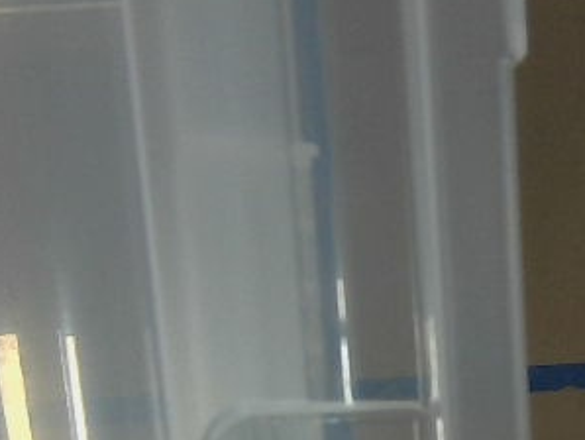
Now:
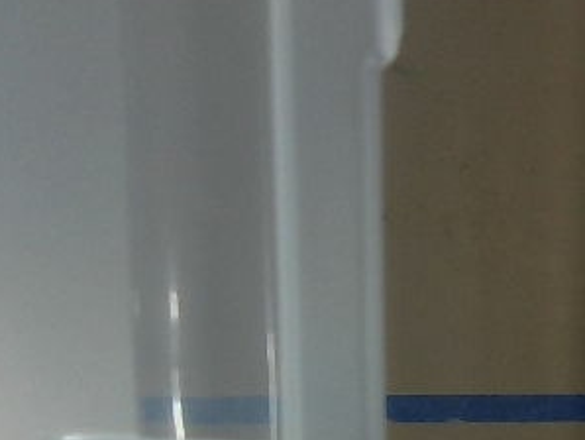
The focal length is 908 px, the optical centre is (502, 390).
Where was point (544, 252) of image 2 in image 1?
out of view
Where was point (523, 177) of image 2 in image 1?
out of view
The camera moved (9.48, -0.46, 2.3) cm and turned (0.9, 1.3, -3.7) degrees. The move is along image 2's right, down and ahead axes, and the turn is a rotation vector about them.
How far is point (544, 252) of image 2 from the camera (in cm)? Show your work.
Match in image 1: out of view, so can't triangulate
Estimated depth ~ 31.4 cm
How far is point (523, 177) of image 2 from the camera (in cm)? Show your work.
Match in image 1: out of view, so can't triangulate
Estimated depth ~ 30.9 cm
